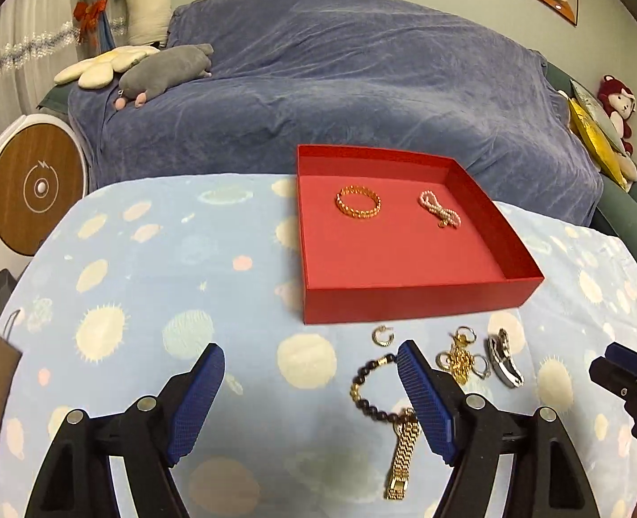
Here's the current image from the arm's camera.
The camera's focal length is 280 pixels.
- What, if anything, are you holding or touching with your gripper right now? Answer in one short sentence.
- The gripper isn't holding or touching anything.
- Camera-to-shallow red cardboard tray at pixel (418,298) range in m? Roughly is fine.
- approximately 0.21 meters
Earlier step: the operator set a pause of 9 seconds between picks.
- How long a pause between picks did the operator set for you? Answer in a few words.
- 9 seconds
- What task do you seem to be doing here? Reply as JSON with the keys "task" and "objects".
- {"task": "putting jewellery into a box", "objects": ["jewellery", "red box"]}
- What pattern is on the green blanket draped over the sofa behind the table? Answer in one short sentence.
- The blanket over the sofa is plain greyish blue, not green, and has no obvious pattern.
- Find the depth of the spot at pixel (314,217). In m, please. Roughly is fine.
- approximately 0.32 meters
